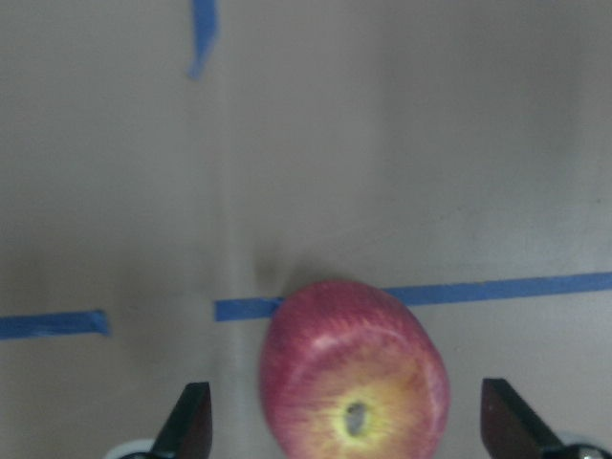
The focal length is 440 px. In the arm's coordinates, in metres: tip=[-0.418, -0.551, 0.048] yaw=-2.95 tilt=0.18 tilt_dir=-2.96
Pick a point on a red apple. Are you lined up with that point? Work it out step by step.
Red apple: at (354, 380)
Where the gripper would land: (342, 390)
Offset right in the picture ≈ 0.004 m
Offset up in the picture ≈ 0.004 m
Picture right, in the arm's axes = (cos(yaw), sin(yaw)) = (cos(-2.95), sin(-2.95)) = (-0.982, -0.190)
Picture up, in the arm's axes = (-sin(yaw), cos(yaw)) = (0.190, -0.982)
Move = offset right × picture right + offset up × picture up = 0.004 × (-0.982, -0.190) + 0.004 × (0.190, -0.982) = (-0.003, -0.005) m
Target = tip + move = (-0.418, -0.551) + (-0.003, -0.005) = (-0.421, -0.556) m
Length of the move = √((-0.003)² + (-0.005)²) = 0.006 m
Lined up (within 0.02 m)? 0.006 < 0.02, so yes
